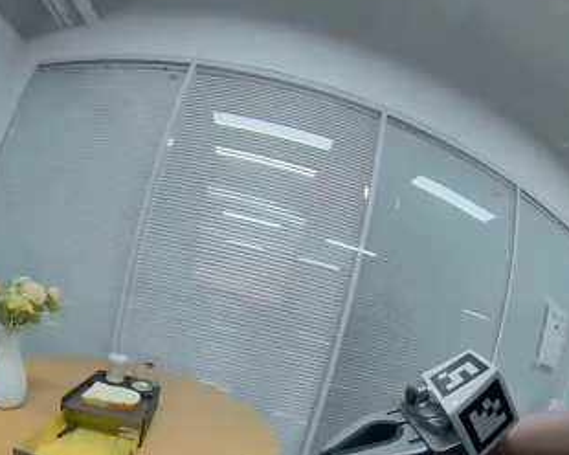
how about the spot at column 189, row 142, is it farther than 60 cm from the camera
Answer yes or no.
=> yes
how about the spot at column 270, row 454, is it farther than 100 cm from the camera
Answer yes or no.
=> no
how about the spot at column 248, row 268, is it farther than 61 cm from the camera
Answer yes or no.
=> yes
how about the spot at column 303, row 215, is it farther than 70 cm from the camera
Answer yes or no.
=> yes
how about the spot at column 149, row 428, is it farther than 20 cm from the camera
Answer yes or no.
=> yes
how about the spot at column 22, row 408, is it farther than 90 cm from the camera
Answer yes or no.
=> no
